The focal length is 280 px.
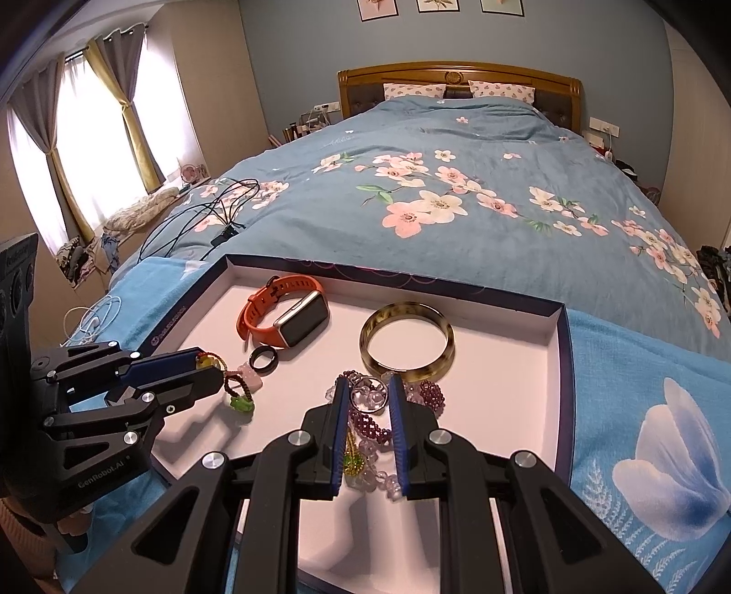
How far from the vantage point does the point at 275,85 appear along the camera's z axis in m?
1.859

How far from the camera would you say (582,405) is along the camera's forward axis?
0.426ft

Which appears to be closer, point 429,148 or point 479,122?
point 429,148

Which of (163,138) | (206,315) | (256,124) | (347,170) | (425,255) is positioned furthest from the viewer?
(256,124)

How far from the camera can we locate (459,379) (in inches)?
6.37

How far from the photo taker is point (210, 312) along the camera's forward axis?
242mm

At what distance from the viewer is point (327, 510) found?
0.119 m

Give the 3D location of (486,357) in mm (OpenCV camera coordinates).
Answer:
(77, 27, 169)

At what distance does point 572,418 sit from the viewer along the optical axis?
103mm

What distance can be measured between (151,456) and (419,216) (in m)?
0.443

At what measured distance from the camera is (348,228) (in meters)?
0.417

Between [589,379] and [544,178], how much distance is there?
73.8 cm

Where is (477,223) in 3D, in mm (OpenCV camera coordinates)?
(172, -144, 397)

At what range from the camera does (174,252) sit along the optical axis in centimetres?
60.2

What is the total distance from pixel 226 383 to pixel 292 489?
0.425ft

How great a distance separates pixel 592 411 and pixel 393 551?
0.462 ft

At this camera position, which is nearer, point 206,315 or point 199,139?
point 206,315

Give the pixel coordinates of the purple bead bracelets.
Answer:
[365, 397]
